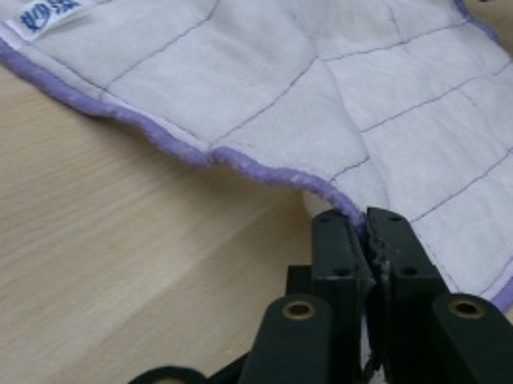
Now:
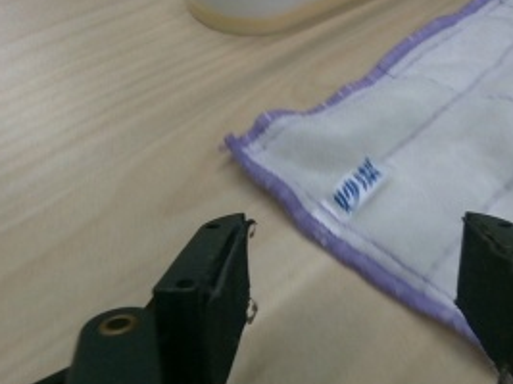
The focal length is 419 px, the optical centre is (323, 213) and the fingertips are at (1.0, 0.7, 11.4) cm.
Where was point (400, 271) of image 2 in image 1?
[78, 82]
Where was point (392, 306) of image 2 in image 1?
[62, 112]
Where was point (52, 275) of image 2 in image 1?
out of view
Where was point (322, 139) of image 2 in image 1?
out of view
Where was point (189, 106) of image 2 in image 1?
out of view
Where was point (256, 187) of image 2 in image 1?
out of view
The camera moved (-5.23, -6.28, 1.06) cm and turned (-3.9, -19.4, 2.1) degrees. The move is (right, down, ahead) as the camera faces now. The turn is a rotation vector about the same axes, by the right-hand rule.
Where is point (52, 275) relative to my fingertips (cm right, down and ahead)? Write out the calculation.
Same point in image 1: out of view, so can't triangulate
Depth ≈ 13.3 cm
Right of the camera = (x - centre x) · depth / focal length = (52 - 323) · 13.3 / 419 = -8.6 cm
Down from the camera = (y - centre y) · depth / focal length = (275 - 213) · 13.3 / 419 = 2.0 cm
From the fingertips = (right, down, depth) - fingertips = (-8.6, 2.0, 13.3) - (1.0, 0.7, 11.4) = (-9.6, 1.3, 1.9) cm
Would closing now pinch that exact spot? no
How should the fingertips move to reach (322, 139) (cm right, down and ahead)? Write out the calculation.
Same point in image 1: out of view, so can't triangulate
Depth ≈ 17.3 cm
Right of the camera = (x - centre x) · depth / focal length = (322 - 323) · 17.3 / 419 = 0.0 cm
Down from the camera = (y - centre y) · depth / focal length = (139 - 213) · 17.3 / 419 = -3.1 cm
From the fingertips = (right, down, depth) - fingertips = (0.0, -3.1, 17.3) - (1.0, 0.7, 11.4) = (-1.0, -3.8, 5.9) cm
Would closing now pinch that exact spot? no
